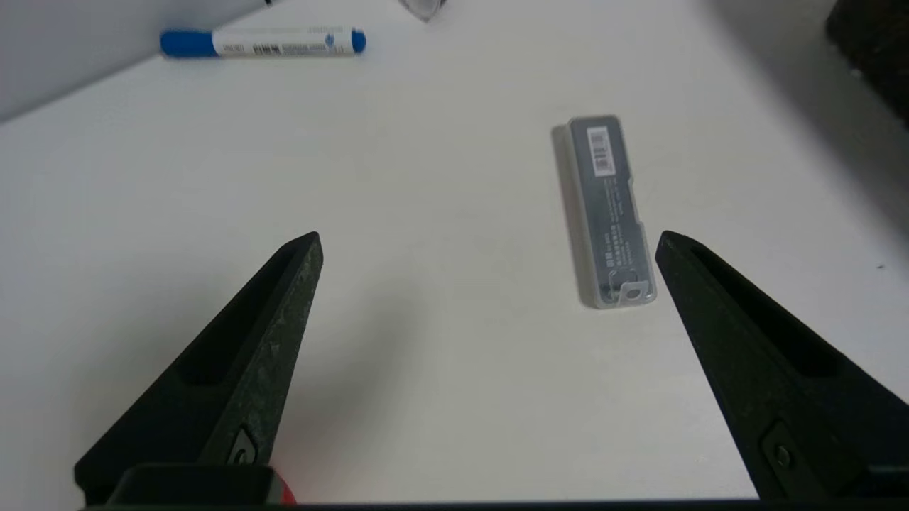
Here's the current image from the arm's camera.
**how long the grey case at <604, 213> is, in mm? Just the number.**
124

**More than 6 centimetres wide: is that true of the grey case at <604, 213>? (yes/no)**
No

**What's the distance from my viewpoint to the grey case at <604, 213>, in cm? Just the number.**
28.5

